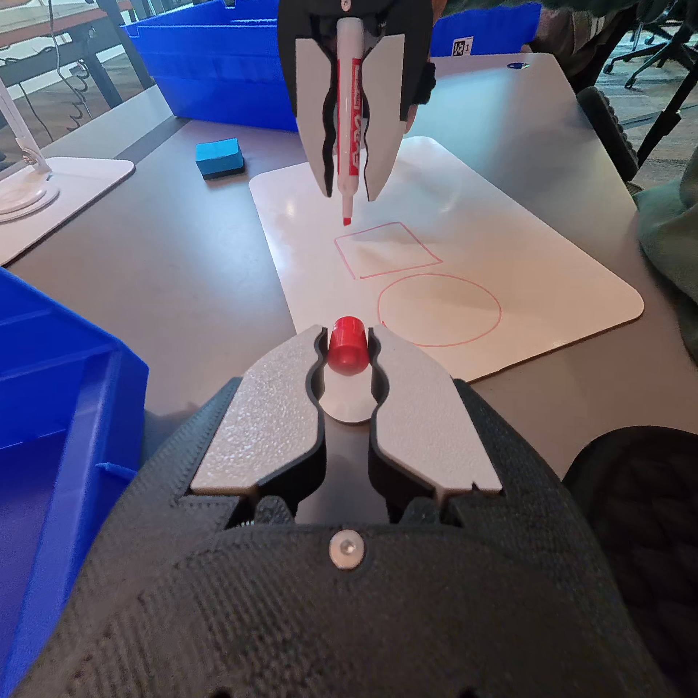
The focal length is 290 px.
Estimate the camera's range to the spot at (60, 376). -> In camera coordinates, the spot at (60, 376) has a depth of 14.8 centimeters.
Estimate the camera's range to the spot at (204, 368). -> In camera coordinates, the spot at (204, 368) has a depth of 19.6 centimeters.
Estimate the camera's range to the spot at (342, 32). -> In camera coordinates, the spot at (342, 32) has a depth of 18.0 centimeters.
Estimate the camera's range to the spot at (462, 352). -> In camera coordinates, the spot at (462, 352) has a depth of 18.7 centimeters.
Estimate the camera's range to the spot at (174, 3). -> In camera coordinates, the spot at (174, 3) has a depth of 328.8 centimeters.
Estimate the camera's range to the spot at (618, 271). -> In camera coordinates, the spot at (618, 271) has a depth of 21.7 centimeters.
